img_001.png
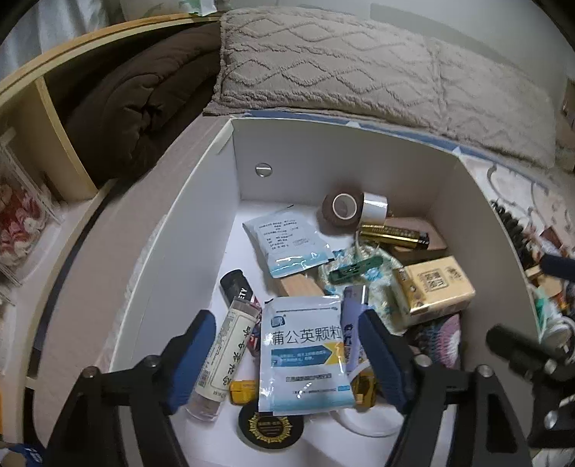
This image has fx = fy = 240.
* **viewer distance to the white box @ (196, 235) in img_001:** 169 mm
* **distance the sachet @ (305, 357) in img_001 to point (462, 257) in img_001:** 189 mm
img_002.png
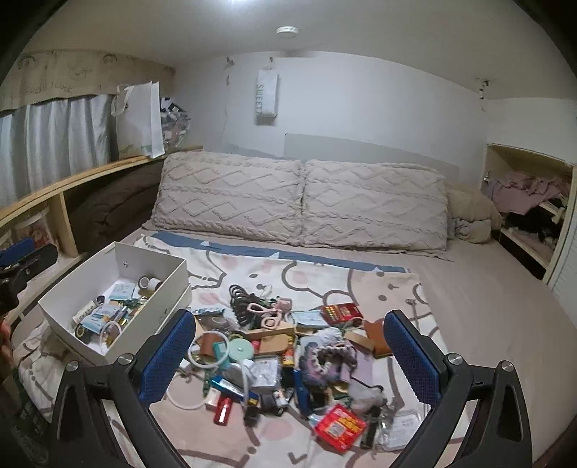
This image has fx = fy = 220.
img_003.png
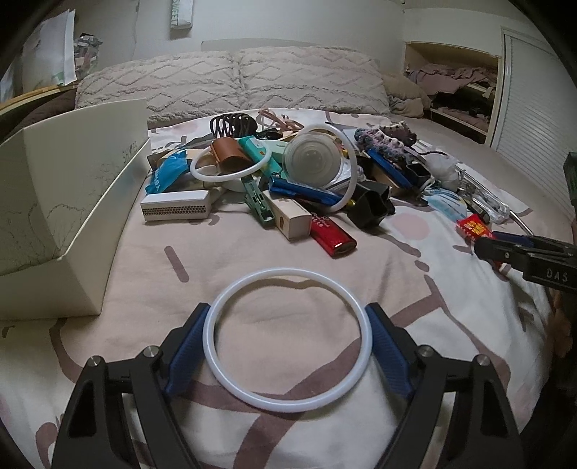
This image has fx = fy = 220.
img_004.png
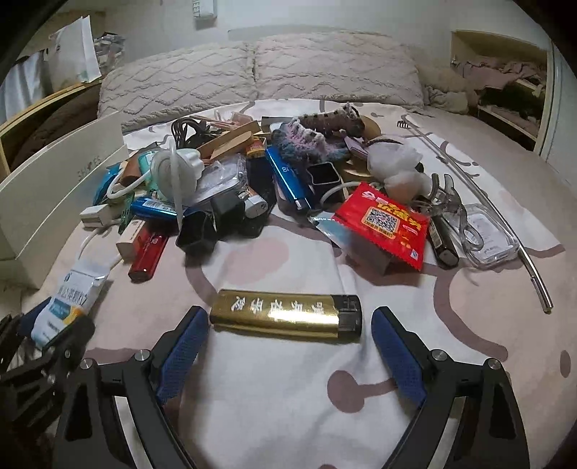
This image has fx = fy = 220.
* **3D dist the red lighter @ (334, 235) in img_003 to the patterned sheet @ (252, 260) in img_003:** 60 mm
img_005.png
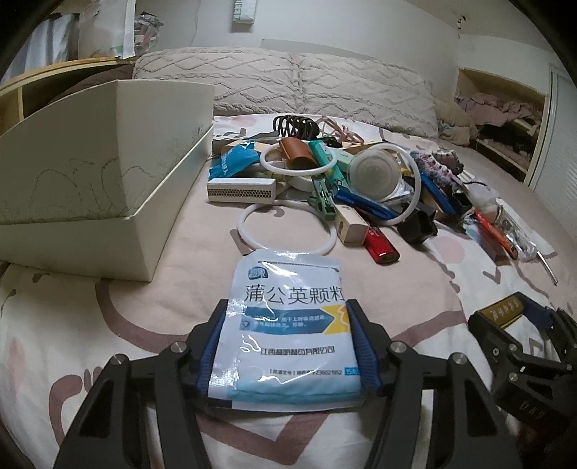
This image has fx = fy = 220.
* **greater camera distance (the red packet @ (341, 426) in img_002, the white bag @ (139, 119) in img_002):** the white bag
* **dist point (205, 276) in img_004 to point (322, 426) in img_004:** 111 mm
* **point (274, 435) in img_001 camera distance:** 118 mm
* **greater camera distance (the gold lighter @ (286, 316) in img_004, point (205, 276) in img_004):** point (205, 276) in img_004
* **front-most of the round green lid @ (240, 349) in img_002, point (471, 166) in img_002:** the round green lid @ (240, 349) in img_002
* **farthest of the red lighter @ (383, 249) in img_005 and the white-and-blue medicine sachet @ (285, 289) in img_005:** the red lighter
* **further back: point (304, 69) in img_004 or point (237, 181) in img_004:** point (304, 69) in img_004
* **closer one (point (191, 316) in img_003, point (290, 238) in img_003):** point (191, 316) in img_003
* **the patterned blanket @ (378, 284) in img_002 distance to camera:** 591 mm
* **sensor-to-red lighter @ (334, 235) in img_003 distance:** 157 mm
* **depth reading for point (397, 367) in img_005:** 66 mm
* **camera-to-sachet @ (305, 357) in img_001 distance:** 150 mm
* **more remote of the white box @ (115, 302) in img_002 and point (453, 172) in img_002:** point (453, 172) in img_002
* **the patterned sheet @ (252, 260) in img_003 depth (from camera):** 144 mm
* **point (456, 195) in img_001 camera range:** 213 mm
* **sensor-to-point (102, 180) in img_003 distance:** 124 mm
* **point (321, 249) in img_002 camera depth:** 819 mm
